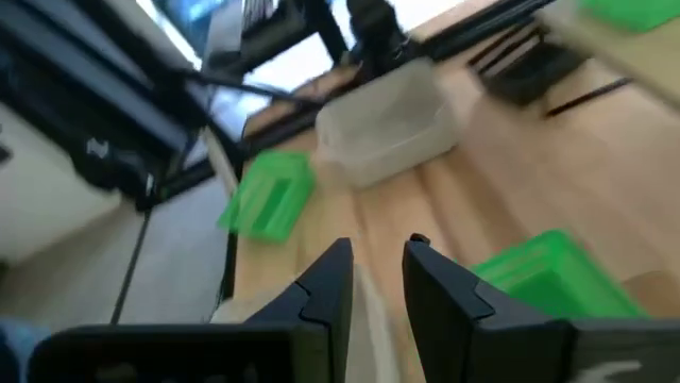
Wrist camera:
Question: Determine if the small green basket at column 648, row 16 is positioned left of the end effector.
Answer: No.

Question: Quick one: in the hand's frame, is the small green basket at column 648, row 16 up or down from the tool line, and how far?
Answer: Up: 9.3 cm.

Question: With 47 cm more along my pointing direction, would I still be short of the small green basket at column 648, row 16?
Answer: No.

